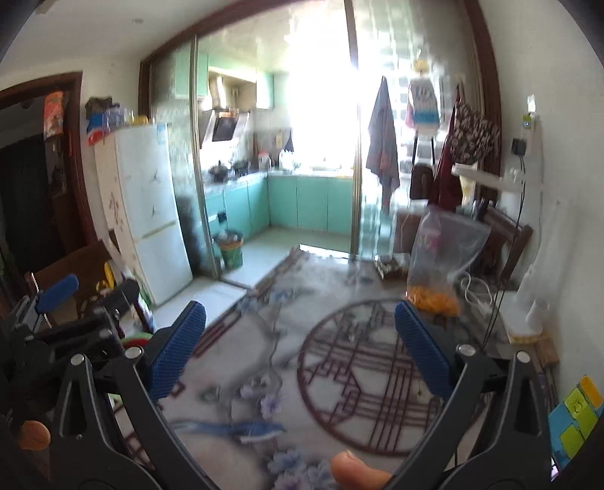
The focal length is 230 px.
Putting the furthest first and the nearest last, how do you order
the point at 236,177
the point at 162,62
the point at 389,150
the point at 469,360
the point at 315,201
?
the point at 315,201, the point at 236,177, the point at 162,62, the point at 389,150, the point at 469,360

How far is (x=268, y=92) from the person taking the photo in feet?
9.613

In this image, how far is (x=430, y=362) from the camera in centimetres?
7.7

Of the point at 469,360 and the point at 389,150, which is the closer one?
the point at 469,360

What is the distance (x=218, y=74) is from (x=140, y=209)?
183.9 centimetres

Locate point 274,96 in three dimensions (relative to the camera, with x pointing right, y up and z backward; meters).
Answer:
(-0.394, 2.130, -3.062)

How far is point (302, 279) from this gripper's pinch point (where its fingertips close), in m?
0.599

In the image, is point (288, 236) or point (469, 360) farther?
point (288, 236)

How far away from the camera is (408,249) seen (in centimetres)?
118.1

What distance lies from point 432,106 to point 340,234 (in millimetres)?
2199

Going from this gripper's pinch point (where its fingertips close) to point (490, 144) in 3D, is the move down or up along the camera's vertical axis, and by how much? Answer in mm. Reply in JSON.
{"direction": "up", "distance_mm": 435}

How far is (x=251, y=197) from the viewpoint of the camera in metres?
2.789

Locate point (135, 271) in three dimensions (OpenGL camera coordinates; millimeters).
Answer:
(-1385, -297, -1575)

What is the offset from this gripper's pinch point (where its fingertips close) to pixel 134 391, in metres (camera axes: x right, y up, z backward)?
(-0.054, -0.013, 0.082)

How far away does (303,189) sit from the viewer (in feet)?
9.499

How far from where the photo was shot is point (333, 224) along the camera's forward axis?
2.911 m

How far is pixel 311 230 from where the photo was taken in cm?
307.9

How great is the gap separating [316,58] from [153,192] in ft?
8.625

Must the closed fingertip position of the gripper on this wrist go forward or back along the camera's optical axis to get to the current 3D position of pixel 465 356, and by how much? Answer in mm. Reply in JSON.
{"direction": "back", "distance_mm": 65}

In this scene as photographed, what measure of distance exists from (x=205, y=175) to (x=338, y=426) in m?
2.803

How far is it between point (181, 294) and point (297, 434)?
189.2 cm

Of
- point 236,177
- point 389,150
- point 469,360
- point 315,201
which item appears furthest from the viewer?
point 315,201

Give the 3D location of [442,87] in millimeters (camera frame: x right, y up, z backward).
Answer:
(737, 774, -850)

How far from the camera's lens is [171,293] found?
5.843 ft

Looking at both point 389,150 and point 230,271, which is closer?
point 389,150

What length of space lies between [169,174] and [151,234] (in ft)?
1.646

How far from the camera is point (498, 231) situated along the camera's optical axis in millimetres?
721
